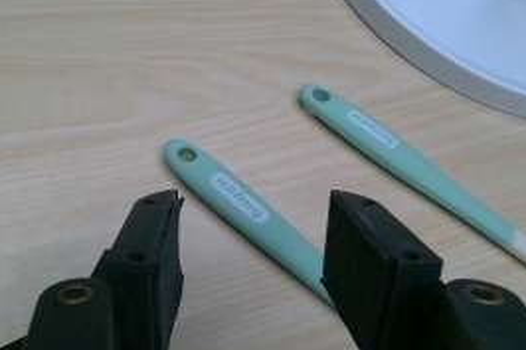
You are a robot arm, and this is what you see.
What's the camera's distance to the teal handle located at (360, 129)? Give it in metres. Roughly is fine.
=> Roughly 0.18 m.
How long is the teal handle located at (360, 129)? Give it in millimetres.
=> I'd guess 106 mm.
